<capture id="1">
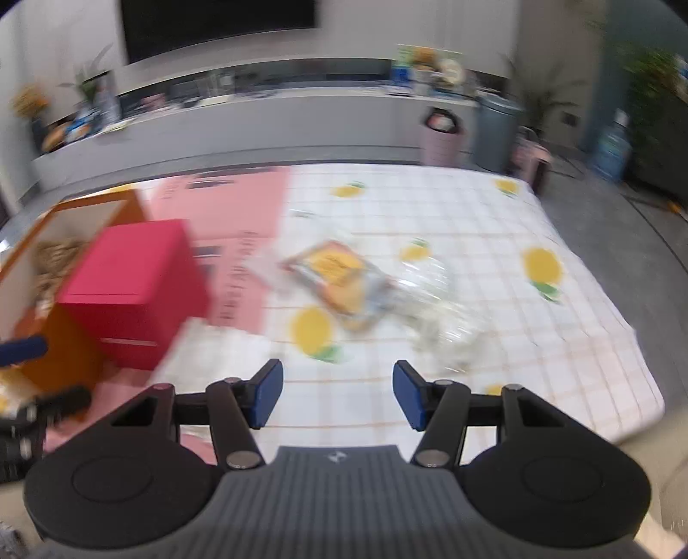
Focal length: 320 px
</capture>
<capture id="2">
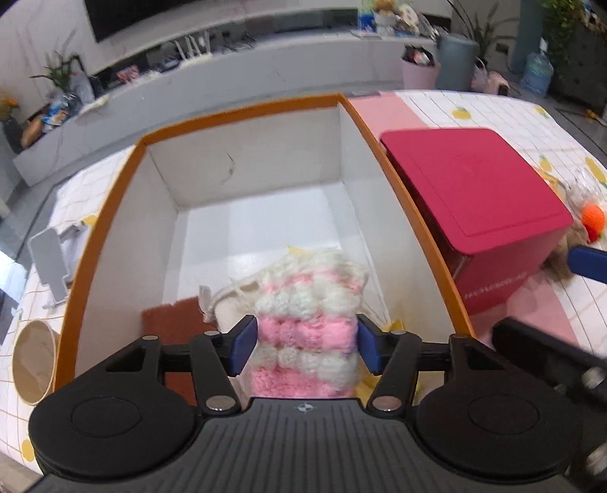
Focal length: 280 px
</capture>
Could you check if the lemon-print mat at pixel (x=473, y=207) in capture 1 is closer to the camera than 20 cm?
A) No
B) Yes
A
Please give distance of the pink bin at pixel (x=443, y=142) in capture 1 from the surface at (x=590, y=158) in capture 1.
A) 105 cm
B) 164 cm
B
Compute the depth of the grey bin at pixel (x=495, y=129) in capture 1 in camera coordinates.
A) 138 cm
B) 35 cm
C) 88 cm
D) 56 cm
A
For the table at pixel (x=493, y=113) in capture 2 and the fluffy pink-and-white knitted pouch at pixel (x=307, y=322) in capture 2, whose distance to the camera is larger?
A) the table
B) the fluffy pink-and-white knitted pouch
A
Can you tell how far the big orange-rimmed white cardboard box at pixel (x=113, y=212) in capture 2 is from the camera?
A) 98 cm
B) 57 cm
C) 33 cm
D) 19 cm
D
